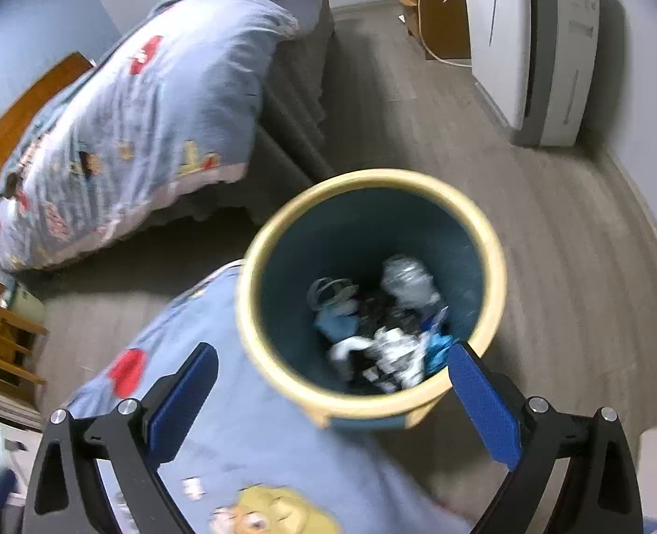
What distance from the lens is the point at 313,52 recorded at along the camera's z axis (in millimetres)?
703

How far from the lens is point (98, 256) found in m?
0.929

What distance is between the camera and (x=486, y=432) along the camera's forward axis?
0.068 m

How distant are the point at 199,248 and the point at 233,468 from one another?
2.054ft

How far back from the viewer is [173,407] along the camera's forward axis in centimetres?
6.8

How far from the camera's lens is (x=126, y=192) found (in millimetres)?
438

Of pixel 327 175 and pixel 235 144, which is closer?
pixel 235 144

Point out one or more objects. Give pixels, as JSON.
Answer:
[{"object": "cable", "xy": [419, 17]}]

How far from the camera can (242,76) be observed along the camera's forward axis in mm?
255

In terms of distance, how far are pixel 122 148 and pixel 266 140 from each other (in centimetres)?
27.2

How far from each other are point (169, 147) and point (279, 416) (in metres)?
0.330

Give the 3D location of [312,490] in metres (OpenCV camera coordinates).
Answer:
(-0.015, 0.200, 0.201)

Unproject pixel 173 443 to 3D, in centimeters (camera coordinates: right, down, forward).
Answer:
(-4.5, 5.1, 6.3)

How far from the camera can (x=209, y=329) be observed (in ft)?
1.021

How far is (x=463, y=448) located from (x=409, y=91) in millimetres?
1042

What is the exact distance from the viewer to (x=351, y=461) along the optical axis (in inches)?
8.62

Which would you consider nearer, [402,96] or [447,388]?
[447,388]

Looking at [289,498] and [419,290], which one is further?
[419,290]
